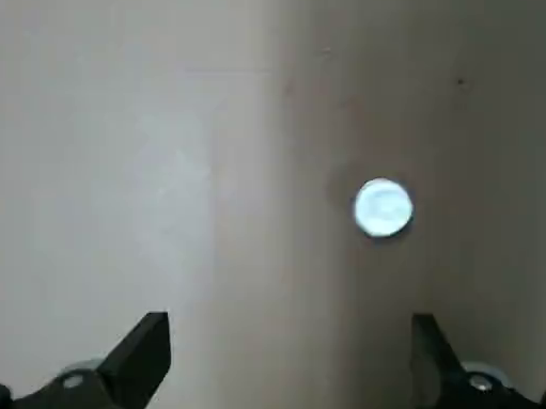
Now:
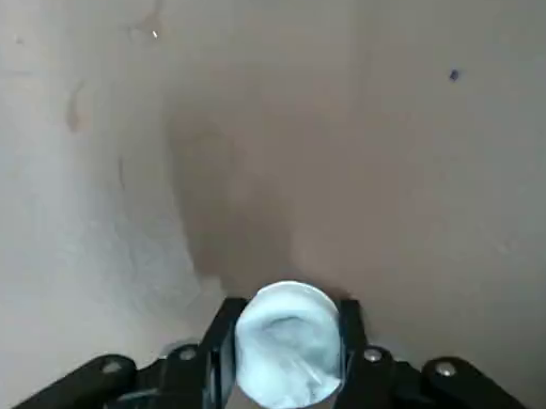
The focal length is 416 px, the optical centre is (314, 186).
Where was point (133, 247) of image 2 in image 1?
[301, 156]
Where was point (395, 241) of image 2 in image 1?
[428, 159]
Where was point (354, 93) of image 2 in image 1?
[414, 87]
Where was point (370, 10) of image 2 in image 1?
[425, 51]
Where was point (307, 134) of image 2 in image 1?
[391, 105]
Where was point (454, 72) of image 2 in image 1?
[460, 80]
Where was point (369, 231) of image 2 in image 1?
[415, 153]
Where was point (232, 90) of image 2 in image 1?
[359, 83]
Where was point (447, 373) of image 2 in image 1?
on the gripper
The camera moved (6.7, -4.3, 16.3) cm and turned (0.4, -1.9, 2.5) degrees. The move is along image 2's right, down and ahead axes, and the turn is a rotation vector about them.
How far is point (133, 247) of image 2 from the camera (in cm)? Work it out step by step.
Match in image 1: (301, 156)
Lens distortion: small
Corrected for the turn = (301, 156) rotated by (-0.4, 1.9, -2.5) degrees = (314, 159)
Shift in x = 314 − 133 = 181 px
Pixels from centre = 314 − 314 = 0 px
Depth = (focal length × move right − pixels from centre × move ahead) / shift = (416 × 6.7 − 0 × 16.3) / 181 = (2787.2 − 0) / 181 = 2787.2 / 181 = 15.4 cm
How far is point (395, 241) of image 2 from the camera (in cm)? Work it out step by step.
Match in image 1: (428, 159)
Lens distortion: small
Corrected for the turn = (428, 159) rotated by (-0.4, 1.9, -2.5) degrees = (442, 156)
Shift in y = 156 − 241 = -85 px
Pixels from centre = 156 − 186 = -30 px
Depth = (focal length × move down − pixels from centre × move ahead) / shift = (416 × (-4.3) − (-30) × 16.3) / (-85) = (-1788.8 − (-489)) / (-85) = -1299.8 / (-85) = 15.3 cm
